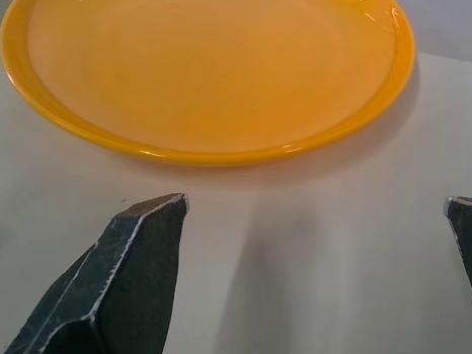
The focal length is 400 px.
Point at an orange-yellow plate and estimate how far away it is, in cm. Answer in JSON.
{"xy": [211, 41], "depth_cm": 21.2}
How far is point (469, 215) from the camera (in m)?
0.092
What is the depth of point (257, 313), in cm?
12.3
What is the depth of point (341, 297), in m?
0.129
